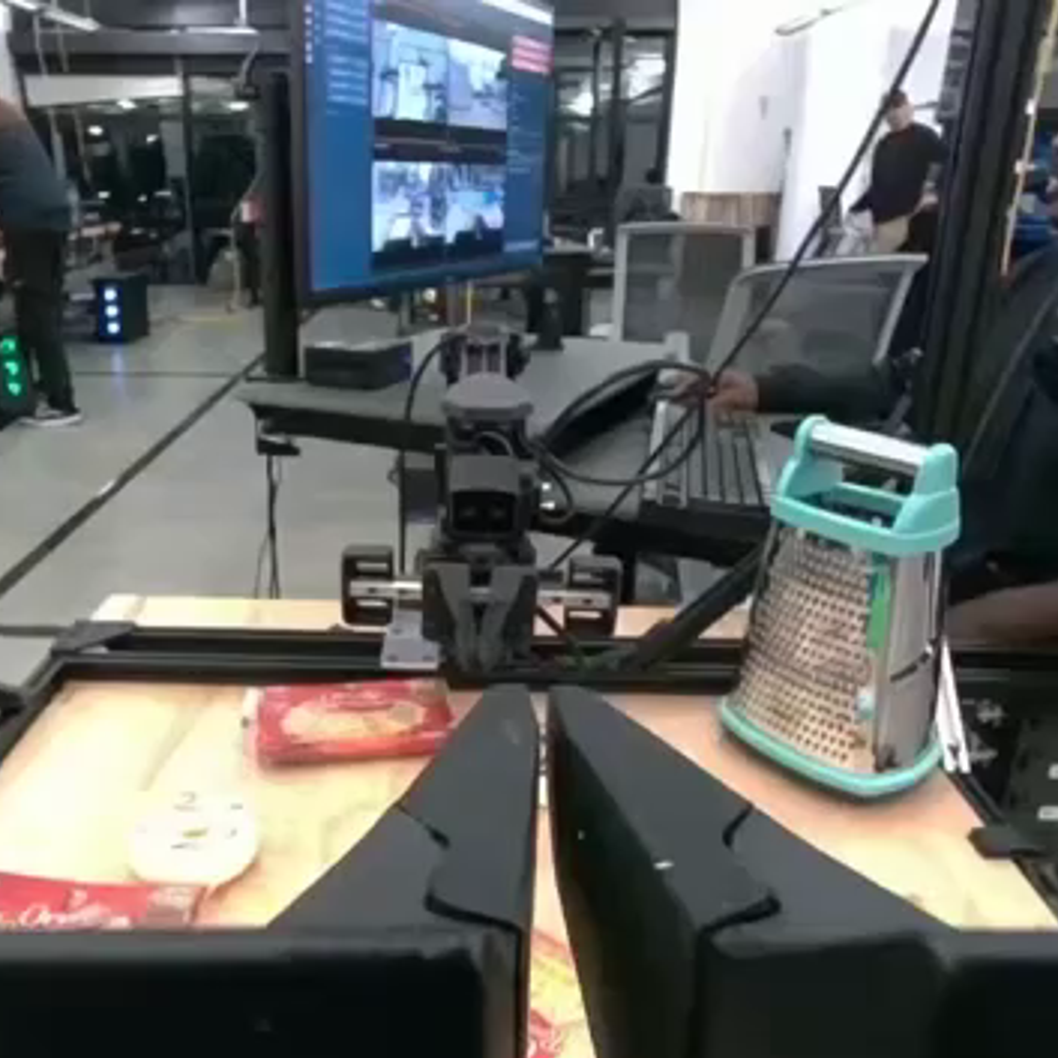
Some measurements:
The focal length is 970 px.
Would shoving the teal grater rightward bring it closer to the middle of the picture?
no
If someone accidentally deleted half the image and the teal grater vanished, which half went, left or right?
right
